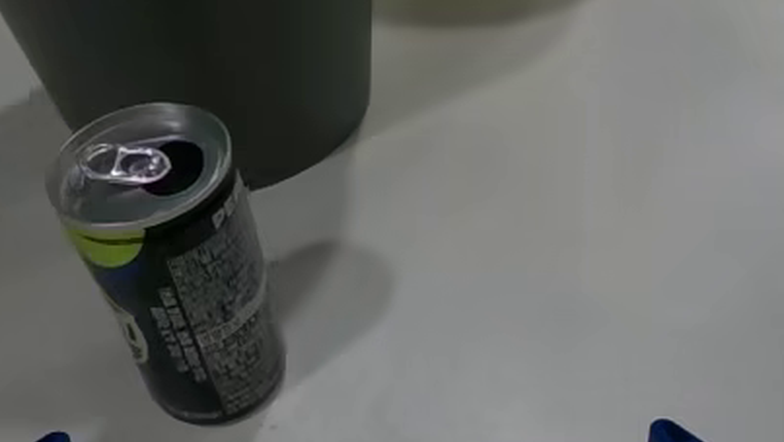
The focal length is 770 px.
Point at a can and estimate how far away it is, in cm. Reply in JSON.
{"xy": [166, 219], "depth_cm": 20.2}
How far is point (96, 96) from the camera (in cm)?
31.4
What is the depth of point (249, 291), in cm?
24.0
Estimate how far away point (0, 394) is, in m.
0.288
